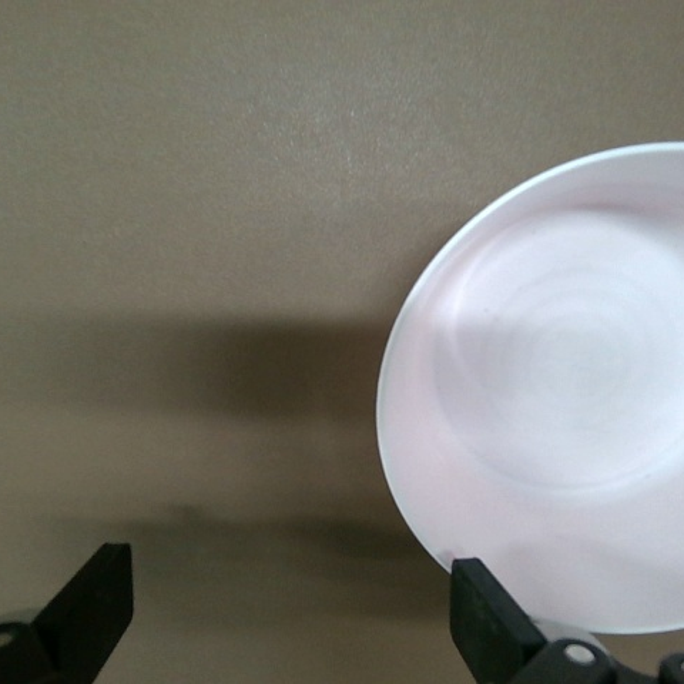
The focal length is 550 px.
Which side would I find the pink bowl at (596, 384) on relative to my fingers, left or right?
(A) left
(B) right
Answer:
(B) right
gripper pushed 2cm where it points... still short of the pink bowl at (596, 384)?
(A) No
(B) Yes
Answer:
(A) No
